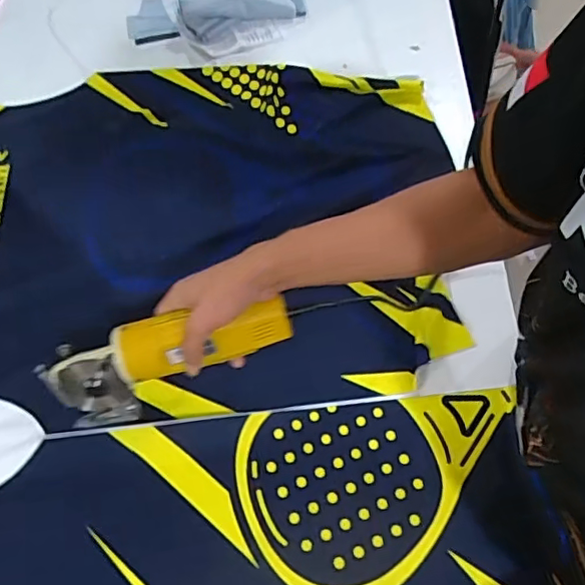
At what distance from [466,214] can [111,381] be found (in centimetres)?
37.9

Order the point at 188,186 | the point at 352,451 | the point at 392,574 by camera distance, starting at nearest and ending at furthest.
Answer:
the point at 392,574, the point at 352,451, the point at 188,186

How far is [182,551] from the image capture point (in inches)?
21.79

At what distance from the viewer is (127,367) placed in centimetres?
55.0

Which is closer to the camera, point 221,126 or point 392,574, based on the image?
point 392,574

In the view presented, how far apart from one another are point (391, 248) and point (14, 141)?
625 mm

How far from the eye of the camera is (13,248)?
0.765 m

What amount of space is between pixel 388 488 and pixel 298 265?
9.86 inches

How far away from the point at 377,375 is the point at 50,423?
35.5 centimetres

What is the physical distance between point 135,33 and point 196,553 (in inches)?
33.08

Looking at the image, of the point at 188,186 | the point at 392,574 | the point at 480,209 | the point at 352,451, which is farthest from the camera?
the point at 188,186

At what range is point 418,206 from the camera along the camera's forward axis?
490mm

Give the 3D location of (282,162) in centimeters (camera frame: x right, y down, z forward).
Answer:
(-1.3, -19.2, 84.5)

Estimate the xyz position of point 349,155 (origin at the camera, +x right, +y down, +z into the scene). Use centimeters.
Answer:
(8.5, -20.4, 84.3)

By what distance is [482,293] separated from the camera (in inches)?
26.59

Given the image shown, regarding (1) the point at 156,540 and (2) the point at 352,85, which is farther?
(2) the point at 352,85

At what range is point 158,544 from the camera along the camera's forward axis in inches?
21.93

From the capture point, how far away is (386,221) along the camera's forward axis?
497 mm

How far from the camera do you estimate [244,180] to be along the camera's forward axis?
831mm

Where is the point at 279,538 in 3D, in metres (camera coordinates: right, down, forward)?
(-0.012, 0.243, 0.555)

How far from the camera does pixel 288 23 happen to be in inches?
38.18

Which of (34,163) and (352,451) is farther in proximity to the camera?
(34,163)

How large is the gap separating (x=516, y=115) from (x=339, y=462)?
0.378m
